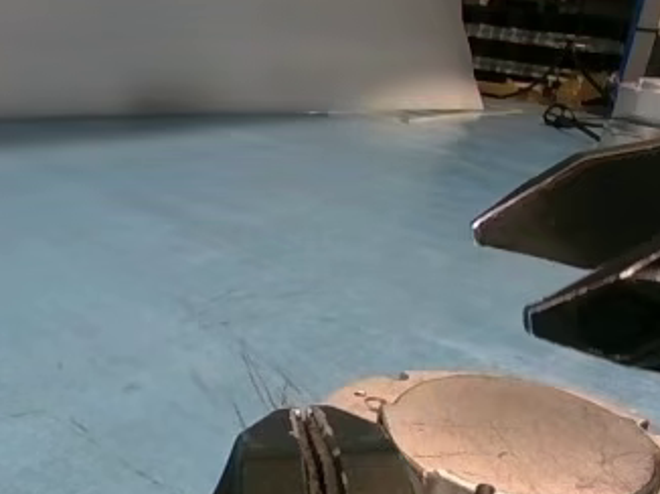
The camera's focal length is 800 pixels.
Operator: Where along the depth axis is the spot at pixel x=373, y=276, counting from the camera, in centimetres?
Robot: 41.0
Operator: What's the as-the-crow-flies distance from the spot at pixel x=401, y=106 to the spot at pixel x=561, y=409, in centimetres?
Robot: 85.9
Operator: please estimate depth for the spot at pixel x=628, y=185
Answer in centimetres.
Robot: 19.7
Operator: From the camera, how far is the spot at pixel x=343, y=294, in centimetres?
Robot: 38.1
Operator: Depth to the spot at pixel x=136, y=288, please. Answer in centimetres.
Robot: 34.7
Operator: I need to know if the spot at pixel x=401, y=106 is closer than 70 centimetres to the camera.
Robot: nope
